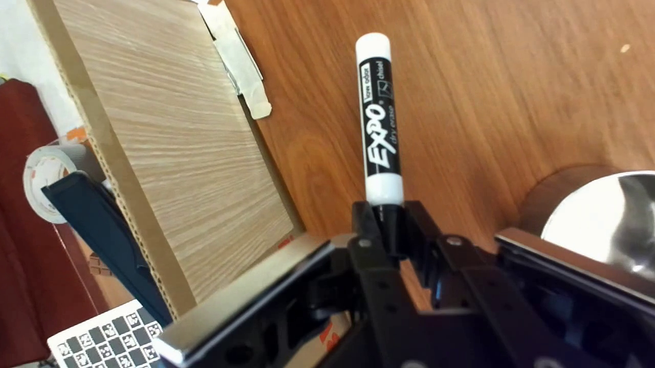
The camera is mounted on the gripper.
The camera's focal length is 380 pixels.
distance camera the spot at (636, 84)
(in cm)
25.9 centimeters
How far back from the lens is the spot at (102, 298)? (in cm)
43.2 centimeters
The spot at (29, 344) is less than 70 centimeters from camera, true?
yes
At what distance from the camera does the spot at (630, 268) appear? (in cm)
26.7 centimeters
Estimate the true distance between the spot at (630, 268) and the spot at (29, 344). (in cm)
62.6 centimeters
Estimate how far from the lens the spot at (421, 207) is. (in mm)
164 millimeters
